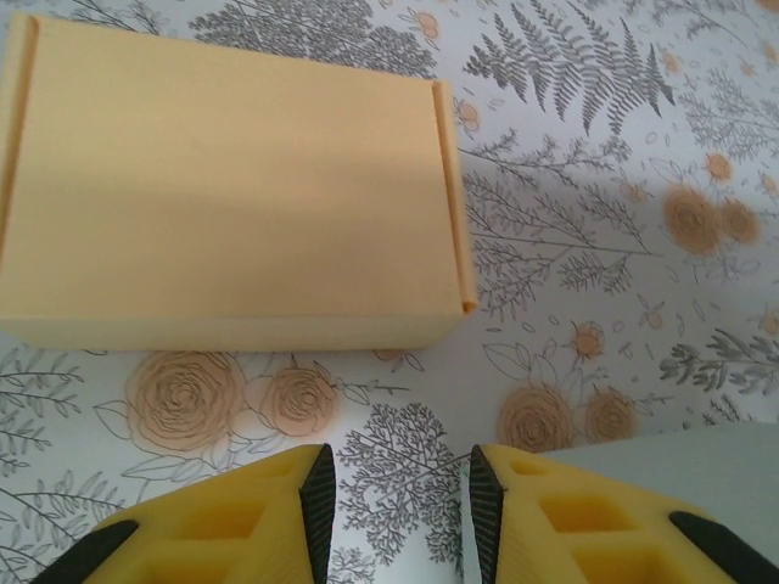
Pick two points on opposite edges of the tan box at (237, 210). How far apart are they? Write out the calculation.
Real size ≈ 10.8 cm
Endpoints: (237, 50), (237, 349)
Size in the image = 349 - 50 = 299 px
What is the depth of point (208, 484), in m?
0.07
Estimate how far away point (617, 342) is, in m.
0.24
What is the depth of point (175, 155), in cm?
15.3
